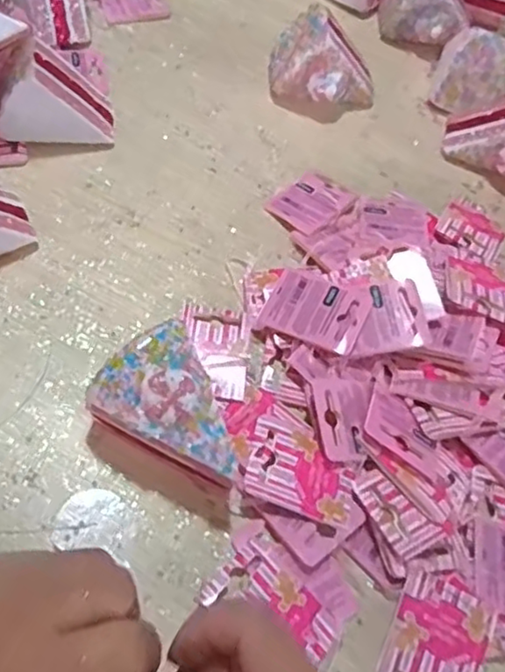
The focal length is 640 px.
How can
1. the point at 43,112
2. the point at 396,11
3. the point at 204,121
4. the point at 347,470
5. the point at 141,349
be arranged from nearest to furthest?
1. the point at 141,349
2. the point at 347,470
3. the point at 43,112
4. the point at 204,121
5. the point at 396,11

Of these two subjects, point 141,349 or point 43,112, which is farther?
point 43,112

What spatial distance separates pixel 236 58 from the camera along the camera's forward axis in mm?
559

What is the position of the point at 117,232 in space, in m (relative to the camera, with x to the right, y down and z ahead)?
(-0.097, -0.075, 0.443)

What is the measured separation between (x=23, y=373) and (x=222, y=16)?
1.321ft

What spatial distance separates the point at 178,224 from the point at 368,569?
247 mm

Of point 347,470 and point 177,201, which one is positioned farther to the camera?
point 177,201

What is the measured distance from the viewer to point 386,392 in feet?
1.358

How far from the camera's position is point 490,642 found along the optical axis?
375 millimetres

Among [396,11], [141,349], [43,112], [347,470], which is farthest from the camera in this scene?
[396,11]

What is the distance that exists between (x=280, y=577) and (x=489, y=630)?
0.110 metres

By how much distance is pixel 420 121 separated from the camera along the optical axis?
0.560 metres

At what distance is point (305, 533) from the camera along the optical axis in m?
0.371

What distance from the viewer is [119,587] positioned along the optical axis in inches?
10.11

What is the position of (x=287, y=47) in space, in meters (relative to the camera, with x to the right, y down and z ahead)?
(0.029, -0.242, 0.516)

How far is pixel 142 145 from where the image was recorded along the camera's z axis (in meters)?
0.483

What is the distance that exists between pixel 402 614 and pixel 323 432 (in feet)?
0.316

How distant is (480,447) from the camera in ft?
1.341

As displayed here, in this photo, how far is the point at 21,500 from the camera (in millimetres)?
353

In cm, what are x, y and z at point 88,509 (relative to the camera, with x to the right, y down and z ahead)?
(-9.2, 9.4, 36.1)

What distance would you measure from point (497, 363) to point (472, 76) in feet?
0.842

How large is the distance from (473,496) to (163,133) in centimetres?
33.0

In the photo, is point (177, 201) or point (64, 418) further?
point (177, 201)
